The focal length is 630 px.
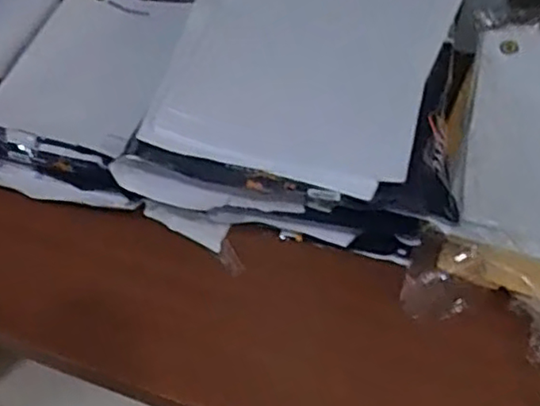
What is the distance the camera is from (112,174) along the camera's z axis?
1.889ft

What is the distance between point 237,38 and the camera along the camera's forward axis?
695mm

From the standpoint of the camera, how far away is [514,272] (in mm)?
563

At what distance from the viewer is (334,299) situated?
1.860 ft

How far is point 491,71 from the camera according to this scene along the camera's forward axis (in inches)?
29.79

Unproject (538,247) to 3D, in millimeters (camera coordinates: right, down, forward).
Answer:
(231, 41, 594)

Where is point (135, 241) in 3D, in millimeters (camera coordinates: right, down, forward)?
(-133, 38, 608)

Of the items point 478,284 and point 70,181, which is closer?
point 478,284

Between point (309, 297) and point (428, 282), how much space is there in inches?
3.98

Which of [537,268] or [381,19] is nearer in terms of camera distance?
[537,268]

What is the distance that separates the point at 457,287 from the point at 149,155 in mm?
291

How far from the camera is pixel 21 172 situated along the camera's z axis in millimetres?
647

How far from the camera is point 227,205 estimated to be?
582 millimetres

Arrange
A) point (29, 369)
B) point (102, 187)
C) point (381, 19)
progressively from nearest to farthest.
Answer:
point (102, 187) < point (381, 19) < point (29, 369)

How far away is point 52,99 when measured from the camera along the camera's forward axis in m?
0.675

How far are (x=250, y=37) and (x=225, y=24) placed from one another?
0.110 ft

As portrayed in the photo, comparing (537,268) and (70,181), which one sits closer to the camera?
(537,268)

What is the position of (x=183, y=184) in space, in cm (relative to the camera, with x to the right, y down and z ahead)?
(-8.0, -1.7, 57.6)

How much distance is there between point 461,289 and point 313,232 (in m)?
0.134

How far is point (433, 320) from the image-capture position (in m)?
0.549

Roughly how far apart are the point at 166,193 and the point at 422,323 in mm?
250

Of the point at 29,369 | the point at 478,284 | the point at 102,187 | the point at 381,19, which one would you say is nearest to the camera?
the point at 478,284
